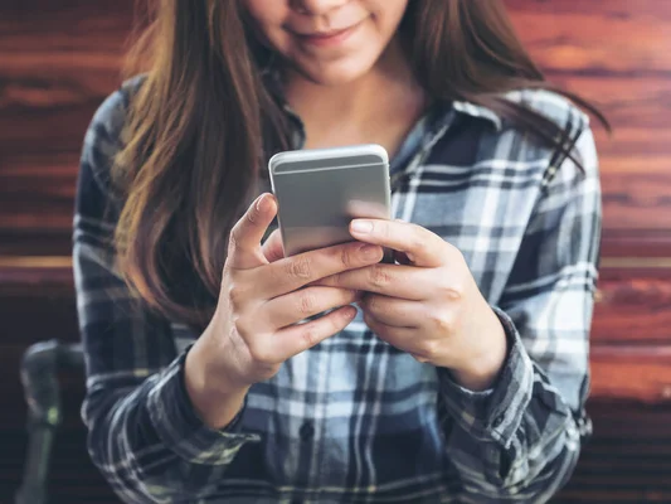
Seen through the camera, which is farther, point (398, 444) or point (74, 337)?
point (74, 337)

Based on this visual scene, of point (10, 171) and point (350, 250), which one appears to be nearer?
point (350, 250)

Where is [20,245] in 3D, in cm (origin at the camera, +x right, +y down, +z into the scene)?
(-45, -1, 110)

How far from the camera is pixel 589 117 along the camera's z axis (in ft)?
3.58

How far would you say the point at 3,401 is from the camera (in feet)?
3.76

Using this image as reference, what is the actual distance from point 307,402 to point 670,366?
0.55m

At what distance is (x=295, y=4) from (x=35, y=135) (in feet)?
2.03

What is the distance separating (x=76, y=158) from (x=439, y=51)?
61 centimetres

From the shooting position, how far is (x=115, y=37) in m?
1.11

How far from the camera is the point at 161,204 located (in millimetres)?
742

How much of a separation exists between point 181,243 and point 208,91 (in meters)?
0.15

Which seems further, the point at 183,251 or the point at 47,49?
the point at 47,49

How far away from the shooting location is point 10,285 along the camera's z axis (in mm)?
1052

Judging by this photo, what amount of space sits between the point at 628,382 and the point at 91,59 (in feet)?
2.92

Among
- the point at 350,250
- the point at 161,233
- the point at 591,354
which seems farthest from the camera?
the point at 591,354

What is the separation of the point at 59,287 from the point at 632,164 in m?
0.82

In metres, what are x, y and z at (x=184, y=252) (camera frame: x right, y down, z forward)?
(-0.15, 0.00, 0.77)

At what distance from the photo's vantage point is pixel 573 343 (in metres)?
0.75

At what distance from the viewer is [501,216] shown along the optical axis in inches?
30.5

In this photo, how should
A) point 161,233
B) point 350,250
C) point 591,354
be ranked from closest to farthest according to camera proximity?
point 350,250, point 161,233, point 591,354

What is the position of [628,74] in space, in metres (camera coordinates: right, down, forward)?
(0.42, -0.25, 1.09)

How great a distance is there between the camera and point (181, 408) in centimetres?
68

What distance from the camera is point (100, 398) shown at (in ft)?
2.58
